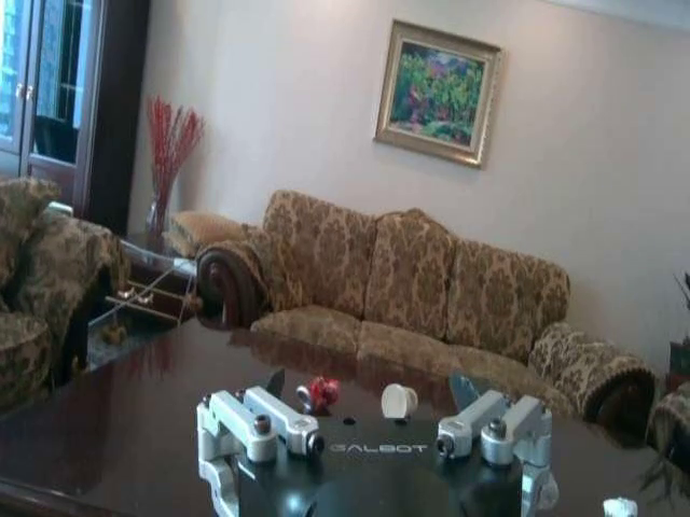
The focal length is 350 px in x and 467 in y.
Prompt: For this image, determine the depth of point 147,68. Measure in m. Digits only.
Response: 2.67

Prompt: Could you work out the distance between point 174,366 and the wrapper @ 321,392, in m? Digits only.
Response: 0.39

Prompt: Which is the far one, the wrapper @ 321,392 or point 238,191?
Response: point 238,191

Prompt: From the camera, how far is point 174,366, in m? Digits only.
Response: 0.90

